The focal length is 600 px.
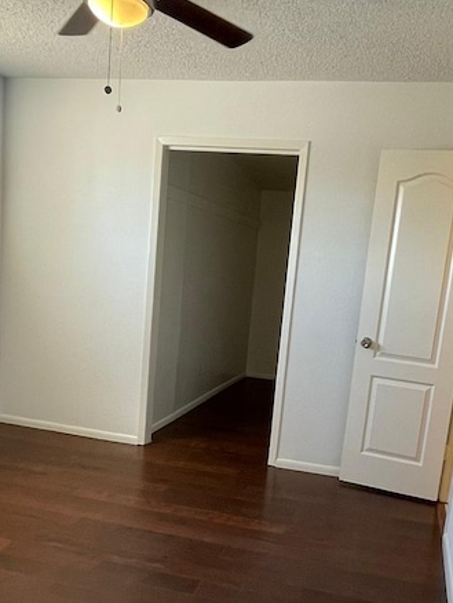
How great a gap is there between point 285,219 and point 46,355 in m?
3.83

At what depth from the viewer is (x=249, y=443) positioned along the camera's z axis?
4637 millimetres

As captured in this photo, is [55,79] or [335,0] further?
[55,79]

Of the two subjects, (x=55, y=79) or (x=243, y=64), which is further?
(x=55, y=79)

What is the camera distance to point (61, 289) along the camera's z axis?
4.57 metres

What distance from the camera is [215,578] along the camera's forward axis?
8.37ft

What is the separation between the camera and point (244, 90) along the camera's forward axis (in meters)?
4.15

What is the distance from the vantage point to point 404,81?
386 cm

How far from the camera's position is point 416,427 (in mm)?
3689

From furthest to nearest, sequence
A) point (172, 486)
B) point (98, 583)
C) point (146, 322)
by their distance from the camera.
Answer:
point (146, 322) → point (172, 486) → point (98, 583)

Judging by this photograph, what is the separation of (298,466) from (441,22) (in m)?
2.70

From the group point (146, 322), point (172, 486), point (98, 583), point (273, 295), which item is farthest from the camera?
point (273, 295)

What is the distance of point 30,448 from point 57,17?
8.75 ft

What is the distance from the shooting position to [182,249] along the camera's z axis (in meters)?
4.94

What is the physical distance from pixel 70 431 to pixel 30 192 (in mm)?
1821

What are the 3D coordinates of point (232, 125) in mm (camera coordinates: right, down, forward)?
(37, -1132, 4177)

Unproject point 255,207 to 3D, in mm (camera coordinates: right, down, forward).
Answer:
(332, -1035, 7084)

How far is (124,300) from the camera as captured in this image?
4.41 metres

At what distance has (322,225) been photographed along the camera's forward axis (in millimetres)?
4035

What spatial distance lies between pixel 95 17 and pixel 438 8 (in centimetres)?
147

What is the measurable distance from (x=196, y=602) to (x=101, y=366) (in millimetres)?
2402

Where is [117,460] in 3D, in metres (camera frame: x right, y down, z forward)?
(-0.75, 1.11, 4.02)

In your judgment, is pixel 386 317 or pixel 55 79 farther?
pixel 55 79
